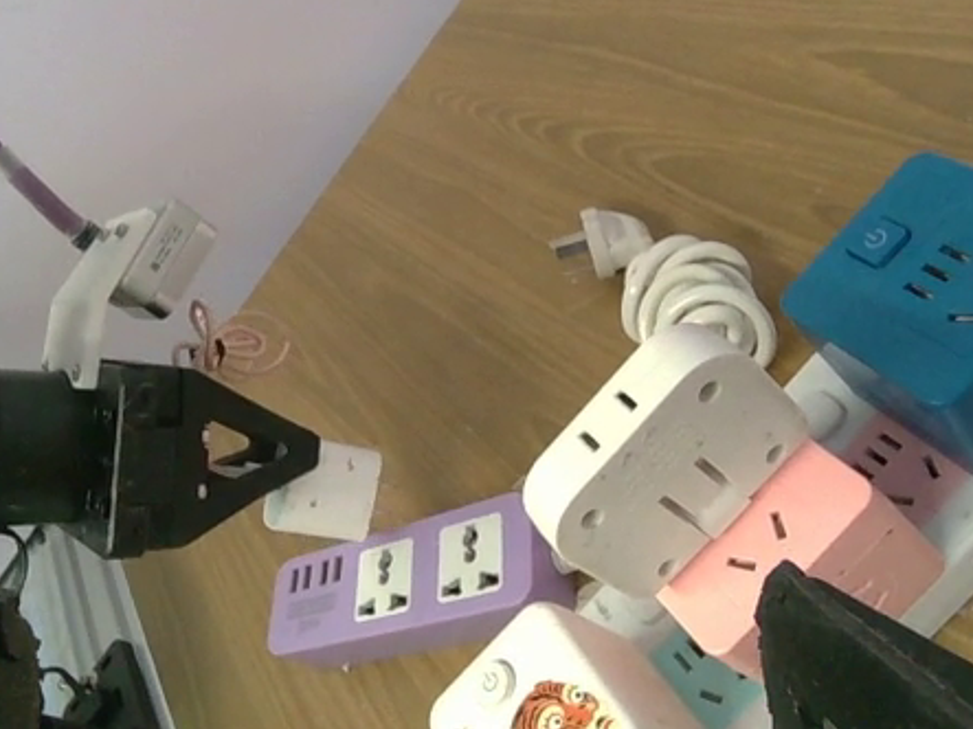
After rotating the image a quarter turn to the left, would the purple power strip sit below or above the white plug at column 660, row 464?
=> Below
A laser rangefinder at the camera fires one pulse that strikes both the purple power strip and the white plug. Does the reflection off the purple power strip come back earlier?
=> No
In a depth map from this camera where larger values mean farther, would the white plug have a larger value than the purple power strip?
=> No
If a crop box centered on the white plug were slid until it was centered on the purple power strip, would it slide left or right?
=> Left
